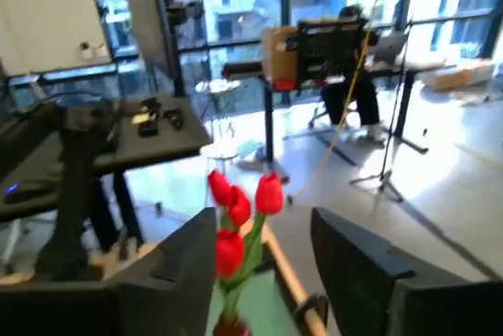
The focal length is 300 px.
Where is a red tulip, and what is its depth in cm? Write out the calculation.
Location: (268, 195)
Endpoints: (269, 175), (269, 214)
Apparent size = 214 - 175 = 39 px
Actual size ≈ 4.3 cm
Distance from the camera = focal length * actual size / apparent size = 300 * 4.3 / 39 = 33.1 cm
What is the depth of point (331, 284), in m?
0.088
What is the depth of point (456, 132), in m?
3.084
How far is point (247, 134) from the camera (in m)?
3.331
